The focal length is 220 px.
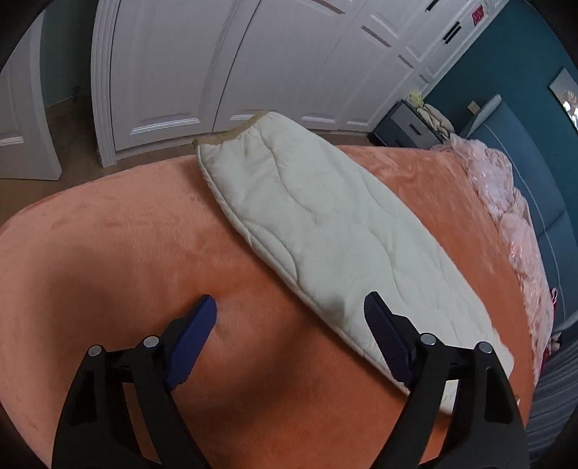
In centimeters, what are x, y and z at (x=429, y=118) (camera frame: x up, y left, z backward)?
(79.1, -94.8, -111.2)

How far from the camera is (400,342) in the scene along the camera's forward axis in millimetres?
70

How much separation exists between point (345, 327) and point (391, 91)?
1.54 meters

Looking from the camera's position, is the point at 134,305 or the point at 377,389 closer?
the point at 134,305

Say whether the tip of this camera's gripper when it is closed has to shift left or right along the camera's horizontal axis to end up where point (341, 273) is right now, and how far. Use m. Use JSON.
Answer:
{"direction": "right", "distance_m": 0.037}

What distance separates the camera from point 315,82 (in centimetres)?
82.4

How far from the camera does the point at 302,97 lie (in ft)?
2.90

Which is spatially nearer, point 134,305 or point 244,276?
point 134,305

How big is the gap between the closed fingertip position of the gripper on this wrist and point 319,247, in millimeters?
40

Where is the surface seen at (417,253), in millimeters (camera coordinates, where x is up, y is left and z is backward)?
(-17, -129, -196)

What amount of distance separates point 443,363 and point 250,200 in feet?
0.46

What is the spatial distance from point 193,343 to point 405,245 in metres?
0.19

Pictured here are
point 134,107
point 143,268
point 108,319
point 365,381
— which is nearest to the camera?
point 108,319

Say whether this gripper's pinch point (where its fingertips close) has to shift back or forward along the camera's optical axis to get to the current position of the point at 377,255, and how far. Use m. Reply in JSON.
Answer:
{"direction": "forward", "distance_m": 0.043}

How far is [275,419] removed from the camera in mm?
100

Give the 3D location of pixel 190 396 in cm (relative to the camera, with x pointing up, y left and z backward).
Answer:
(-8.6, 5.2, -9.0)

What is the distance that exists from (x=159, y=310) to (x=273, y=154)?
14.1cm

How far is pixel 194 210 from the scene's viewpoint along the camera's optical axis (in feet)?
0.48

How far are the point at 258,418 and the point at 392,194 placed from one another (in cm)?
22.7

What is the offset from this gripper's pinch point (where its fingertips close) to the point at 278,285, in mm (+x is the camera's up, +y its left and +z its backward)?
(3, 6, -15)

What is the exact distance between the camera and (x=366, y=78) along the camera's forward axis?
0.92m

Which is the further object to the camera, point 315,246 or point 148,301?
point 315,246

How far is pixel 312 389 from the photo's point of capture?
0.390 feet

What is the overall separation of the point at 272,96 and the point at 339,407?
38.82 inches

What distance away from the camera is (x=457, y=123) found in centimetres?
110.5

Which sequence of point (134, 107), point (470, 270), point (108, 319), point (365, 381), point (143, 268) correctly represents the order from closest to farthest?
1. point (108, 319)
2. point (143, 268)
3. point (365, 381)
4. point (470, 270)
5. point (134, 107)

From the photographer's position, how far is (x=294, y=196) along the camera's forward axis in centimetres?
16.2
